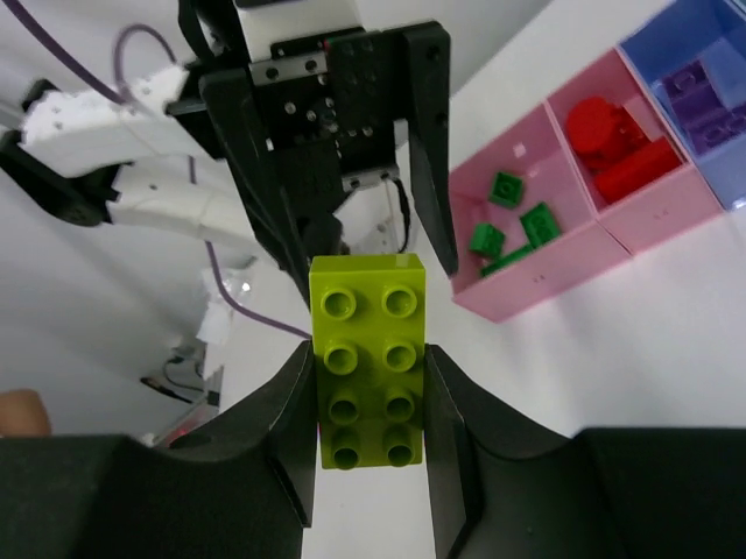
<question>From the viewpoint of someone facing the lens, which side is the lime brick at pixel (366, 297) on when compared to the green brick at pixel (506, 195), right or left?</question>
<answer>right</answer>
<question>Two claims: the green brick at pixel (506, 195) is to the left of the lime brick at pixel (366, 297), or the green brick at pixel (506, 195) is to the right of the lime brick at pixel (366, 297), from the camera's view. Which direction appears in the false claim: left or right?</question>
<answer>left</answer>
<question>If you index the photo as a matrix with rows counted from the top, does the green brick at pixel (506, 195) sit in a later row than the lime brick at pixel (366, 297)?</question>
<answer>no</answer>
